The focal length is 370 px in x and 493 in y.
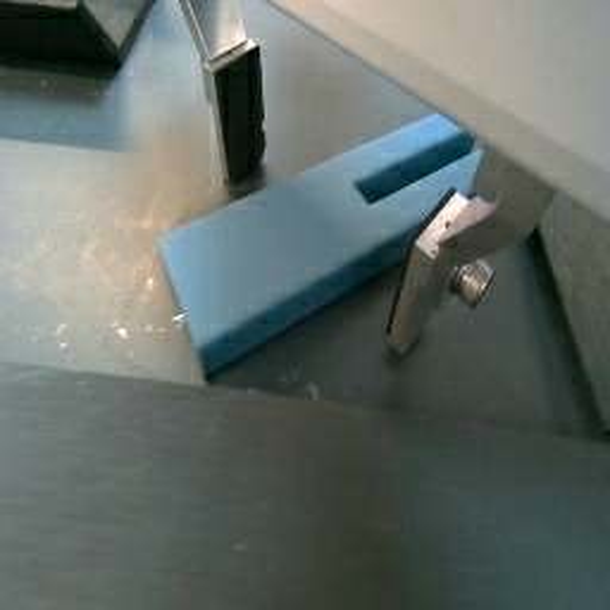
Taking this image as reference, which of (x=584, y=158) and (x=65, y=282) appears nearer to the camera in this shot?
(x=584, y=158)

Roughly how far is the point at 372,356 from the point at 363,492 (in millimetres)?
59

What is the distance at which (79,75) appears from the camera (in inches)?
7.82

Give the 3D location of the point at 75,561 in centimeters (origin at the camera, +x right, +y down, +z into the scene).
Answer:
(-3.3, 2.8, 5.4)

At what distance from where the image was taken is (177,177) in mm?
167

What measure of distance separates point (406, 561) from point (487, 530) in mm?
20

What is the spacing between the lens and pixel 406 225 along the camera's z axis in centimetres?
13.9

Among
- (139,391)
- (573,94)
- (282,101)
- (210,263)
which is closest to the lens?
(573,94)

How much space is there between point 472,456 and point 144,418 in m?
0.08

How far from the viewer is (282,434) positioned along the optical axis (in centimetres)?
9.3

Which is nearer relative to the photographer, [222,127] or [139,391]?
[139,391]

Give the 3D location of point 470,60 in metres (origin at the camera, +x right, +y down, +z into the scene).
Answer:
(0.029, -0.031, 0.063)

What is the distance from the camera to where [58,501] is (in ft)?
0.21

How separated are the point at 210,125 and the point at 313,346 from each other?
107 millimetres

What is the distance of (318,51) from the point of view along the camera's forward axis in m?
0.22

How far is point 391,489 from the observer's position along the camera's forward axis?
3.04 inches

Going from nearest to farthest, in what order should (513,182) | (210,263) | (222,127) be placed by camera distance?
(513,182)
(210,263)
(222,127)

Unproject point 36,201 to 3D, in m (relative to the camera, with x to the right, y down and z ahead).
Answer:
(-0.111, -0.033, 0.156)

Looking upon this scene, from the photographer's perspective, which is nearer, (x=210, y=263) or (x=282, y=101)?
(x=210, y=263)

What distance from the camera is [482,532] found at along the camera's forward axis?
6.9cm

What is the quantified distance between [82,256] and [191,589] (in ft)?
0.41

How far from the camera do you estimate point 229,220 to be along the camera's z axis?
13.6 cm

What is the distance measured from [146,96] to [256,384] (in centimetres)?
13.9
